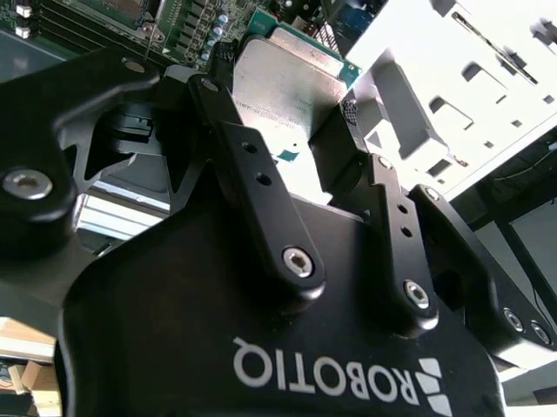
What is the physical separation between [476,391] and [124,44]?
36.8 centimetres

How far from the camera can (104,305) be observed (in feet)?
0.188

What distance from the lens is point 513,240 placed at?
1.439m

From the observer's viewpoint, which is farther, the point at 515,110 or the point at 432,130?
the point at 515,110

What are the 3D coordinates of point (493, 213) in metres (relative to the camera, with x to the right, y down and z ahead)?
(0.980, 0.026, 1.551)

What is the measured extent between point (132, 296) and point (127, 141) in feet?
0.211

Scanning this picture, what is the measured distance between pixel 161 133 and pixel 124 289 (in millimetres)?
64

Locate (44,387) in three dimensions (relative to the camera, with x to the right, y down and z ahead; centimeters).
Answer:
(-92.9, 72.5, 136.6)

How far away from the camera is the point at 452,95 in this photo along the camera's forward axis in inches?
15.30

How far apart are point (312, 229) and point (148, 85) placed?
6.5 cm

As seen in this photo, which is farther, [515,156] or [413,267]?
[515,156]

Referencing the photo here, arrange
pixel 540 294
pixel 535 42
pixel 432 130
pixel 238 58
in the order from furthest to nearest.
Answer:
pixel 540 294
pixel 535 42
pixel 432 130
pixel 238 58

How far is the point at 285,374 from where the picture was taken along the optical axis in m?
0.061

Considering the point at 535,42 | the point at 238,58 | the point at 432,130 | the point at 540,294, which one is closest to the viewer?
the point at 238,58

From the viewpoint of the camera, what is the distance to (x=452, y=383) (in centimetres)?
7.6

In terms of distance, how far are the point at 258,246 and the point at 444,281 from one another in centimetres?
7.7

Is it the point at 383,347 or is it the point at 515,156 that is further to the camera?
the point at 515,156

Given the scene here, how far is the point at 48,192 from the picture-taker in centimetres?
6.3

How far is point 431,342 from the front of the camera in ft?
0.266

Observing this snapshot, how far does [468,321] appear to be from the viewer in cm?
10.1

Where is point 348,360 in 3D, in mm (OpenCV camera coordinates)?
(14, 30, 69)

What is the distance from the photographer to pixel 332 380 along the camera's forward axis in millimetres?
64
